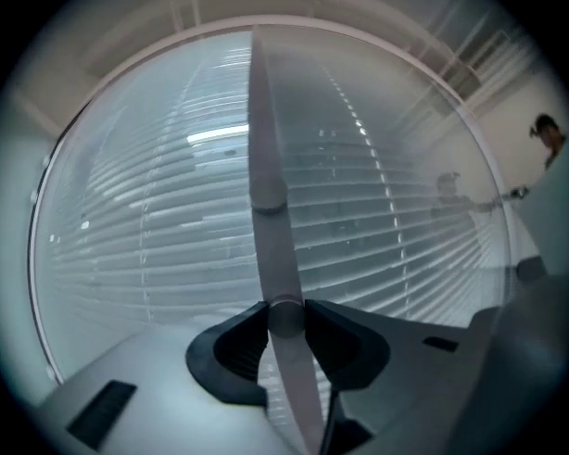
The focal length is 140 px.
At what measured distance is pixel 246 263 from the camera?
0.465 ft

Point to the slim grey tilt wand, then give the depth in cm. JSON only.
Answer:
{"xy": [264, 161], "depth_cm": 12.3}

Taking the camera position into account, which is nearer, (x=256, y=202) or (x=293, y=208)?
(x=256, y=202)

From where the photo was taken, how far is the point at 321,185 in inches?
6.65

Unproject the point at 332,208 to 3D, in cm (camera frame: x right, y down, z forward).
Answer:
(5.8, -2.3, 16.5)

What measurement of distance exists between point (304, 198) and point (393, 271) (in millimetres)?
155

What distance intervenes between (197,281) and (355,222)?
0.197 meters

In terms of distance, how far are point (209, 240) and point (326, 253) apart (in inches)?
5.21

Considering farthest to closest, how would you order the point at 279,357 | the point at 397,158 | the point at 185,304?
1. the point at 397,158
2. the point at 185,304
3. the point at 279,357

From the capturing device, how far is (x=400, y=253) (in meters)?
0.162

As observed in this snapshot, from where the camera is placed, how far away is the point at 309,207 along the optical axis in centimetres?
16.3

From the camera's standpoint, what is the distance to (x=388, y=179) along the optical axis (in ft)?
0.596

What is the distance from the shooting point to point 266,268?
0.111 metres

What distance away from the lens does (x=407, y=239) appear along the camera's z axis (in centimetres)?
16.6

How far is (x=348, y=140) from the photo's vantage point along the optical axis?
0.619ft

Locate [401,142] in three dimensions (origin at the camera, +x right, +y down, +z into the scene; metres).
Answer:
(0.231, -0.170, 0.203)

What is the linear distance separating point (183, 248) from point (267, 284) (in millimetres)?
108

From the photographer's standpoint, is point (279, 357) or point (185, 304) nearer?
point (279, 357)
